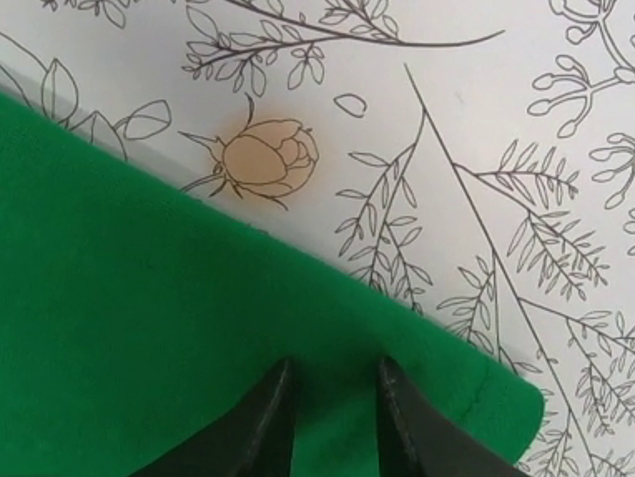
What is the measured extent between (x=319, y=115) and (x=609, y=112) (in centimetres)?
6.7

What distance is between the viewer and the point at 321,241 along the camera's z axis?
14.3 cm

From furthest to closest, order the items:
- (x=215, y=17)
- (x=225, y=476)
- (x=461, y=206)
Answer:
(x=461, y=206) > (x=215, y=17) > (x=225, y=476)

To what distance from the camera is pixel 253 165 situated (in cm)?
13.4

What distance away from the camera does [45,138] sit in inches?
4.83

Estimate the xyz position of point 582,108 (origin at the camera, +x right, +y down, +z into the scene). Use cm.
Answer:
(5.9, -2.9, 14.6)

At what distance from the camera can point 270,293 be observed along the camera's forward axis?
14.1 cm

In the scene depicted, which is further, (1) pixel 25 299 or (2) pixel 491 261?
(2) pixel 491 261

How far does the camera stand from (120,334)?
13.8 cm

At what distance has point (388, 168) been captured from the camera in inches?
5.53

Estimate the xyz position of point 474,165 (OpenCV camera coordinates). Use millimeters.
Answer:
(35, -16, 145)

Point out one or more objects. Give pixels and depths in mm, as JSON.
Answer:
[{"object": "green cloth", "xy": [24, 263], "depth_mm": 128}]

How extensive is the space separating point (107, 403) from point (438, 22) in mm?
106

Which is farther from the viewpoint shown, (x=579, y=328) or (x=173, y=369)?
(x=579, y=328)

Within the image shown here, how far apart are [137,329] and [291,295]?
1.32 inches

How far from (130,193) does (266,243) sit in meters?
0.03

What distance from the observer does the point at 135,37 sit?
12.1 centimetres

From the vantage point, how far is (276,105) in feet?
0.43
